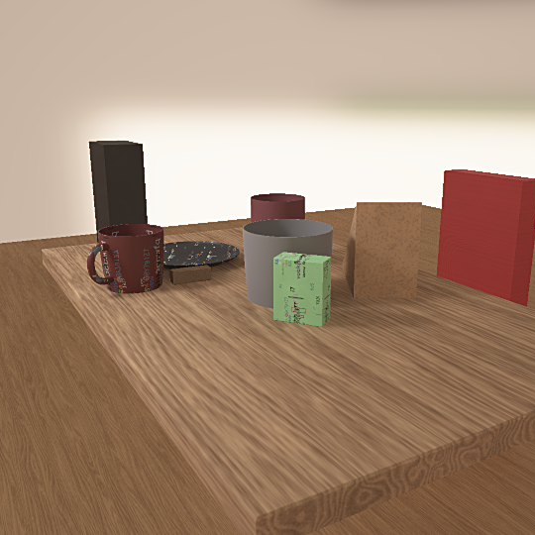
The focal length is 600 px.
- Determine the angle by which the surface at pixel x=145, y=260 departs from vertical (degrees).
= 3
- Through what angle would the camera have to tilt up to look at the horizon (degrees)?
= 15
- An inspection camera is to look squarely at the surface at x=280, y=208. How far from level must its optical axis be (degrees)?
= 0
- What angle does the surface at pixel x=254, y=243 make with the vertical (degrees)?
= 2
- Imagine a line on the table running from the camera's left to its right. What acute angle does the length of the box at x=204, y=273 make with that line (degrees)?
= 25
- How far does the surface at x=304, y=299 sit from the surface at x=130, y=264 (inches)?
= 10.3
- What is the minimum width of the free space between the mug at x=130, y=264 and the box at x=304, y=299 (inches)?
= 7.9
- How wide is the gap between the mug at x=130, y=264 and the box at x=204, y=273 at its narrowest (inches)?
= 0.4
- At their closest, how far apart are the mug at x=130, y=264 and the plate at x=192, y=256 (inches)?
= 0.8
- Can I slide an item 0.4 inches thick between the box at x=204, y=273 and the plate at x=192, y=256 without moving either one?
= Yes
